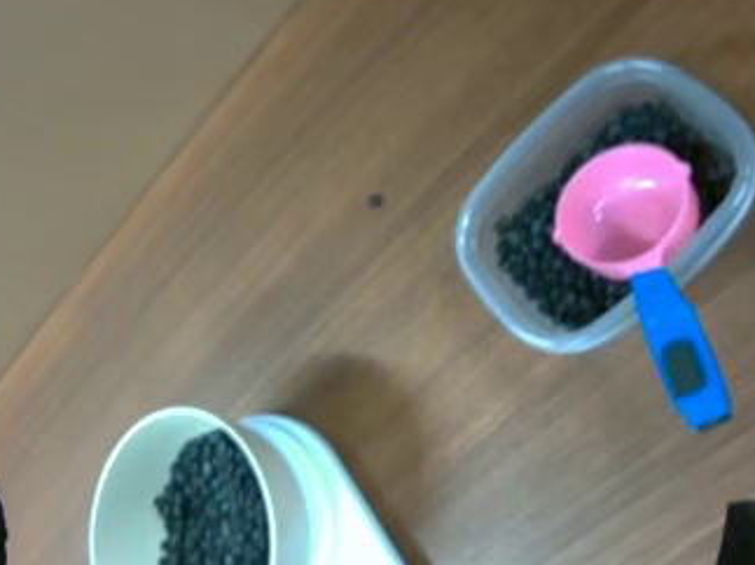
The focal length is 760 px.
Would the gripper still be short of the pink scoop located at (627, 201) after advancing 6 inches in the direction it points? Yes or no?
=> Yes.
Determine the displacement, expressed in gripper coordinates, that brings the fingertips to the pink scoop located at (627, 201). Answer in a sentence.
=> Move 143 millimetres to the right, 80 millimetres down and 335 millimetres forward.
